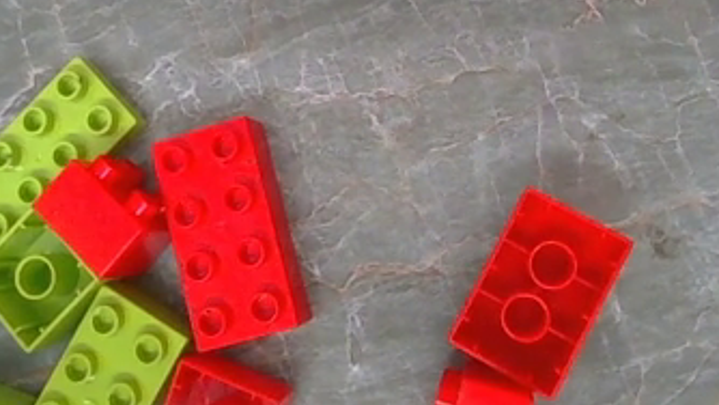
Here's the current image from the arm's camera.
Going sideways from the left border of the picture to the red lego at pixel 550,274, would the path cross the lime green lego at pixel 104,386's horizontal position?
Yes.
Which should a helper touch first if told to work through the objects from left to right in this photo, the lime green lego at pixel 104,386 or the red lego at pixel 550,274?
The lime green lego.
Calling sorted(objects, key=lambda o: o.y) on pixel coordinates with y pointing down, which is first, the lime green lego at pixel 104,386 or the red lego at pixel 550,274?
The red lego.
